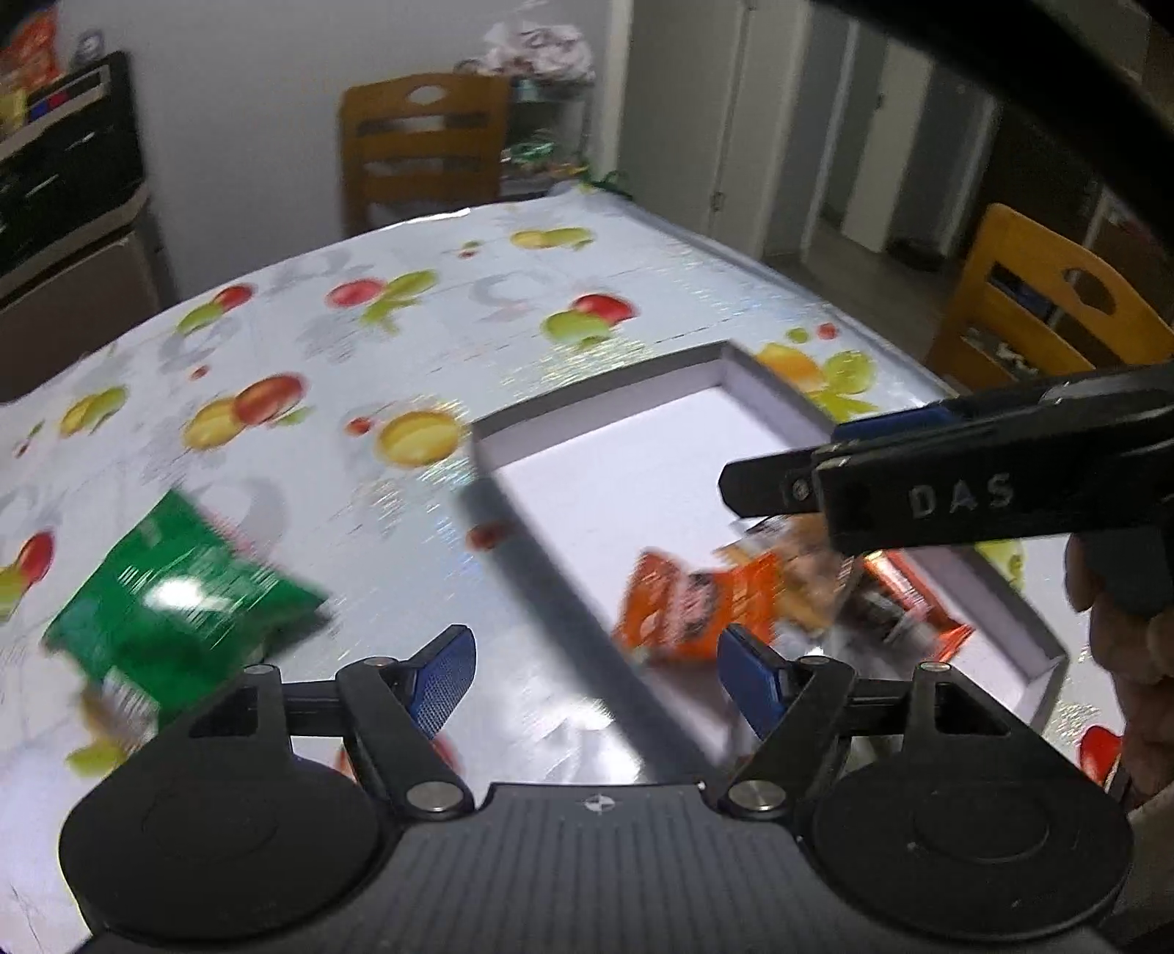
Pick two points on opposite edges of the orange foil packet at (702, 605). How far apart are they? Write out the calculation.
Physical size ~ 6.6 cm
Edge pixels: (624, 605), (773, 606)
Size in the image = sqrt((773 - 624)**2 + (606 - 605)**2) = 149 px
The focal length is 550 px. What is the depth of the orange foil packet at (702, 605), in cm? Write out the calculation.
Distance from the camera = focal length * physical size / size in the image = 550 * 6.6 / 149 = 24.4 cm
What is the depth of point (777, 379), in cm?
33.6
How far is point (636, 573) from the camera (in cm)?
25.0
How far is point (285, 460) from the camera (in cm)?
31.1
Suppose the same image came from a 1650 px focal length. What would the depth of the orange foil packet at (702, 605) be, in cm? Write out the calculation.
Distance from the camera = focal length * physical size / size in the image = 1650 * 6.6 / 149 = 73.1 cm
